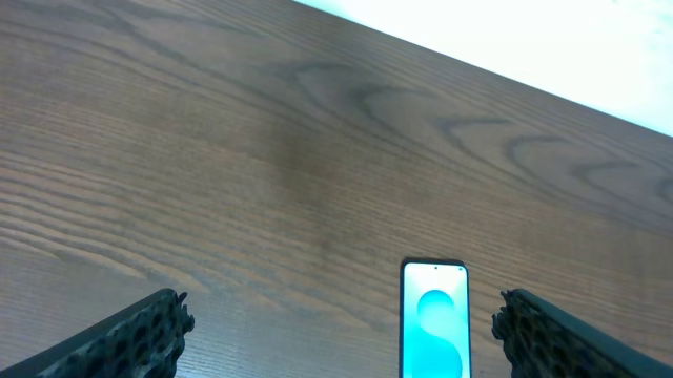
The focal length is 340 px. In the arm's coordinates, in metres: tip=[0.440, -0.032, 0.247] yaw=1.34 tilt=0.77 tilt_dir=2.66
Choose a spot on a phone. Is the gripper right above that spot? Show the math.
Phone: at (435, 357)
Spot straight below the gripper: (276, 293)
Error right in the picture ≈ 0.162 m
Error up in the picture ≈ -0.063 m
Picture right, in the arm's axes = (cos(yaw), sin(yaw)) = (cos(1.34), sin(1.34)) = (0.229, 0.973)
Picture up, in the arm's axes = (-sin(yaw), cos(yaw)) = (-0.973, 0.229)
Move = error right × picture right + error up × picture up = 0.162 × (0.229, 0.973) + (-0.063) × (-0.973, 0.229) = (0.098, 0.143) m
New position = tip + move = (0.440, -0.032) + (0.098, 0.143) = (0.538, 0.111) m
Length of the move = √(0.098² + 0.143²) = 0.173 m
Lined up (within 0.02 m)? 0.173 ≥ 0.02, so no
